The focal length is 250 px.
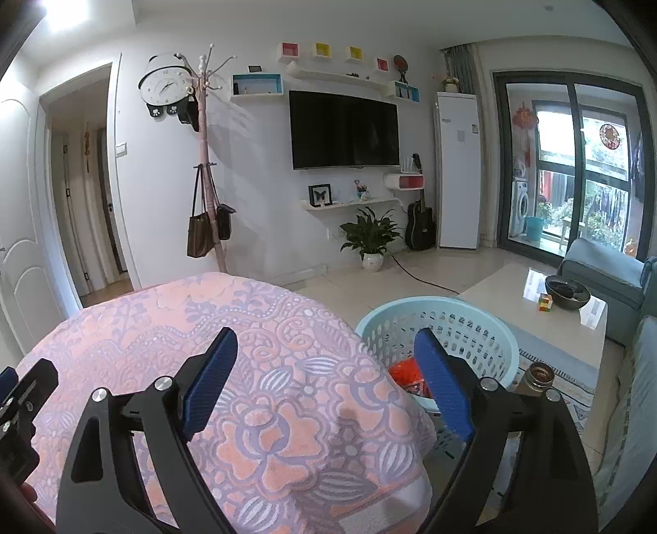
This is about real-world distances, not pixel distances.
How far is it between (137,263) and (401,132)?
250.9 centimetres

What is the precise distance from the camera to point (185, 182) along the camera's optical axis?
4.633 ft

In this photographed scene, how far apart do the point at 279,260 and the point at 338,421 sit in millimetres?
1829

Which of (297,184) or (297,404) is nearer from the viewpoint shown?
(297,404)

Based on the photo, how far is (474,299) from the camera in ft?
2.931

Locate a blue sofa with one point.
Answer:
(604, 275)

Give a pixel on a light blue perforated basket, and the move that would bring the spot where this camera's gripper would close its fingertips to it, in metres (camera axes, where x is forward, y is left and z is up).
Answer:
(472,324), offset (0.284, -0.270, -0.071)

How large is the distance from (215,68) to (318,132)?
917mm

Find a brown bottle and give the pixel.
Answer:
(538, 377)

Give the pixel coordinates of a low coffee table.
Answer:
(546, 311)

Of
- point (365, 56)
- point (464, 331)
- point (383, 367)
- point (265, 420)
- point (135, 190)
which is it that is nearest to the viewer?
point (265, 420)

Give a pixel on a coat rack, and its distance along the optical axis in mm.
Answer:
(204, 140), 1220 mm

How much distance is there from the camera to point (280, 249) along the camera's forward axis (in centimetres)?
192.2

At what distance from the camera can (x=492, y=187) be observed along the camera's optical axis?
2.291 meters

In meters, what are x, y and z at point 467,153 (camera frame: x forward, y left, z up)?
(2.052, -1.389, 1.127)

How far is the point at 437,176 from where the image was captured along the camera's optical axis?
2.419 meters

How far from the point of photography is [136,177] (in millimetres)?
1233

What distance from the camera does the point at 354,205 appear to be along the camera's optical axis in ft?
6.939

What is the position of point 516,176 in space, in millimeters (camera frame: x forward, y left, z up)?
(2531, -2520, 1212)

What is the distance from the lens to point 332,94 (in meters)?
1.653

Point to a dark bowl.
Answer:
(568,291)

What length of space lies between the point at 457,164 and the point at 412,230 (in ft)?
2.767

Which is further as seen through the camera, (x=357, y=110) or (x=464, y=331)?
(x=357, y=110)
